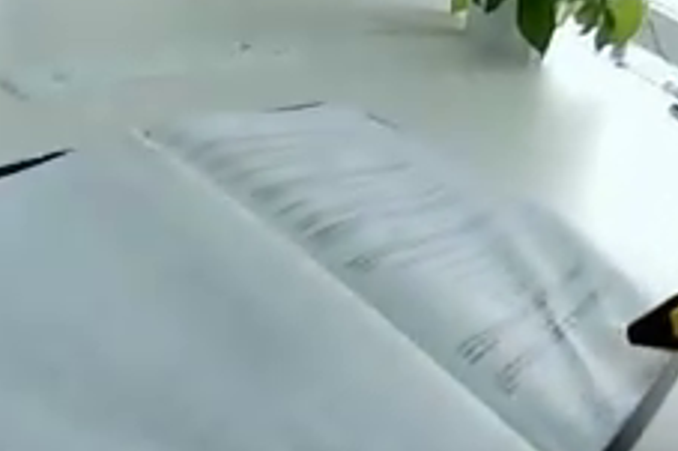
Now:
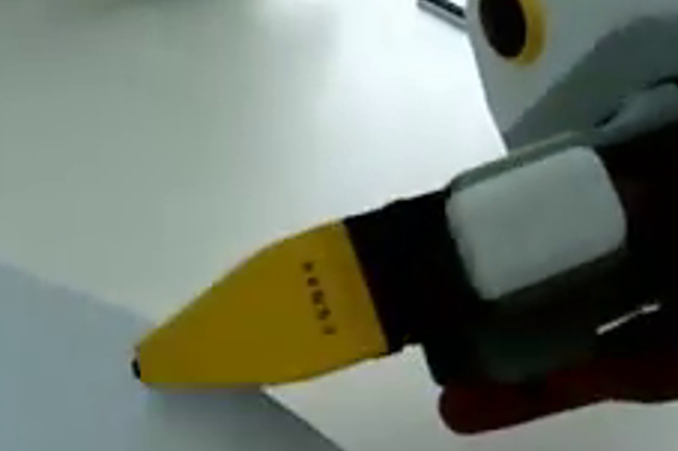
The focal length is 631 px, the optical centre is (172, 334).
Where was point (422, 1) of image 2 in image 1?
[674, 110]
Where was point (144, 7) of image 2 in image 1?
[495, 68]
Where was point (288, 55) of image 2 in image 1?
[591, 122]
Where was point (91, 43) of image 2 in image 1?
[473, 81]
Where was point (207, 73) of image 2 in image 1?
[548, 119]
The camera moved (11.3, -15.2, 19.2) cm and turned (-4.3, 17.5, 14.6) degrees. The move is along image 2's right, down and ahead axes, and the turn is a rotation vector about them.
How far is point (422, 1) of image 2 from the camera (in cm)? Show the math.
In image 1: (674, 110)
Lens distortion: too large to triangulate
Estimated depth ≈ 67.7 cm
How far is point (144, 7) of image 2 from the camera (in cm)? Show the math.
In image 1: (495, 68)
Lens distortion: too large to triangulate
Estimated depth ≈ 50.5 cm
